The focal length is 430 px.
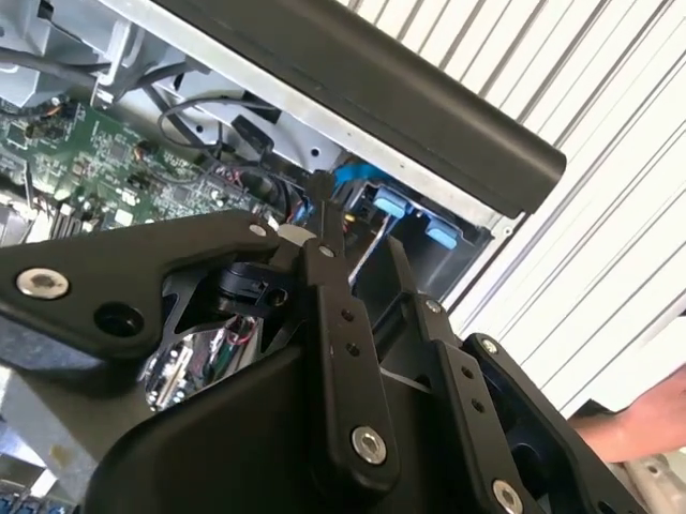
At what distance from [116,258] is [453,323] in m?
0.387

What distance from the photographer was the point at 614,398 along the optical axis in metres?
0.535

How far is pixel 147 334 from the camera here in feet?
0.223

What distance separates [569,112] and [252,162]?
0.256 metres

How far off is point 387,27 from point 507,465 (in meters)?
0.312

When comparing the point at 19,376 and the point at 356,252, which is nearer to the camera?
the point at 19,376

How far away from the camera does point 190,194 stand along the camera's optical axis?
357mm

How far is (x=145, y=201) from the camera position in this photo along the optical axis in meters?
0.361

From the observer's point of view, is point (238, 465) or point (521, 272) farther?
point (521, 272)

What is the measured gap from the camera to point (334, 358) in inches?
3.12

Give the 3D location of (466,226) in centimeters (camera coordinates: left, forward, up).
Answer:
(-6.4, 21.7, 1.5)

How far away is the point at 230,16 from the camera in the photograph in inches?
6.74

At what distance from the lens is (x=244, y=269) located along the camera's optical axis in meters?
0.103

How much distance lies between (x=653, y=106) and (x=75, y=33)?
407mm

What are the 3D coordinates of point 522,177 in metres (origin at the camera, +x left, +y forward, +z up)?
(-0.083, 0.193, 0.036)

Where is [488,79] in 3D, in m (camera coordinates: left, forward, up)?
(-0.113, 0.326, 0.136)

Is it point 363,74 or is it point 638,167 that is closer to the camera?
point 363,74

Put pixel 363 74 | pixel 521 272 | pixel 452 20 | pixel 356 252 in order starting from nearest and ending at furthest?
pixel 363 74
pixel 356 252
pixel 452 20
pixel 521 272

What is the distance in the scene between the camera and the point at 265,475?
0.062m

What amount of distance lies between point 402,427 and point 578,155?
1.136 ft

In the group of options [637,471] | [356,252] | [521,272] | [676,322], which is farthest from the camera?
[637,471]

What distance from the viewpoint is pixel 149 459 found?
0.185ft

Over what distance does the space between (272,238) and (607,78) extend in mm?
333
